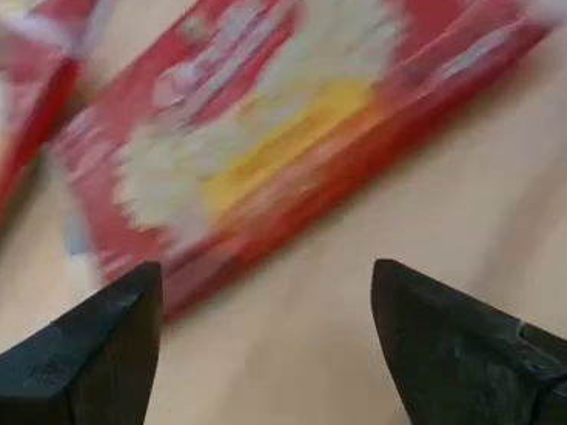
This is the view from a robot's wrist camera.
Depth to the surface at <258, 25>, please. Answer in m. approximately 0.180 m
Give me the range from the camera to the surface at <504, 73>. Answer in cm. approximately 15.6 cm
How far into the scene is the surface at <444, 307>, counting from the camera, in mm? approximately 85 mm
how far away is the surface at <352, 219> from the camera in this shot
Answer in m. approximately 0.161 m
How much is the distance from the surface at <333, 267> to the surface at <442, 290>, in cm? approximately 6.7 cm
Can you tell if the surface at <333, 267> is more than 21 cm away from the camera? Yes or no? no
